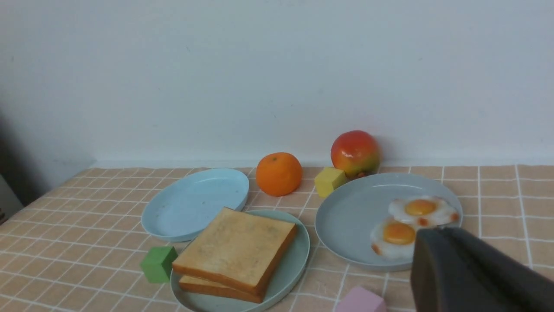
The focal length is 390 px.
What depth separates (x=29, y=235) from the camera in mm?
744

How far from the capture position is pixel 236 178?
0.706 meters

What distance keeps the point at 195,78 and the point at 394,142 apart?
36.7cm

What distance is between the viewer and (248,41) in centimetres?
63.0

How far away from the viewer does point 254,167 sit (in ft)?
2.479

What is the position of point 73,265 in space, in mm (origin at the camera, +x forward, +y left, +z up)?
(626, 335, -162)

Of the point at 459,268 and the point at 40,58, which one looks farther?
the point at 40,58

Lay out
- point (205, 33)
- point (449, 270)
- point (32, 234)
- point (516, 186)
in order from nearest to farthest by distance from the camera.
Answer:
point (449, 270) → point (516, 186) → point (205, 33) → point (32, 234)

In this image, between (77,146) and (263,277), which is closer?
(263,277)

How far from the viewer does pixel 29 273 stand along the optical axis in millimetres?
640

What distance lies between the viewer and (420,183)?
1.845 feet

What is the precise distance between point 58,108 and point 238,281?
70.6cm

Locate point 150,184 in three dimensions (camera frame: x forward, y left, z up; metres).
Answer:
(0.804, 0.275, -0.043)

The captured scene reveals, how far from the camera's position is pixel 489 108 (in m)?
0.553

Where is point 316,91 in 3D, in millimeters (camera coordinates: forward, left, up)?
(636, -50, 116)

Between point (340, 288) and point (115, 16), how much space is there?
600 mm

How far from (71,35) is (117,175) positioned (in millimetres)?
301

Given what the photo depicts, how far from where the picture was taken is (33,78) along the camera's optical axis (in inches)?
34.55

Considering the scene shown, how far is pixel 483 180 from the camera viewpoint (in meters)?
0.556

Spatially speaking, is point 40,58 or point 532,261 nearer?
point 532,261

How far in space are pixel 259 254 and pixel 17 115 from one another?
83.6 centimetres

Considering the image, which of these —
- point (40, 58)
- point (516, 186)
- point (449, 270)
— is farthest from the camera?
point (40, 58)

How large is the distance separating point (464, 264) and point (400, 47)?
51.3 centimetres
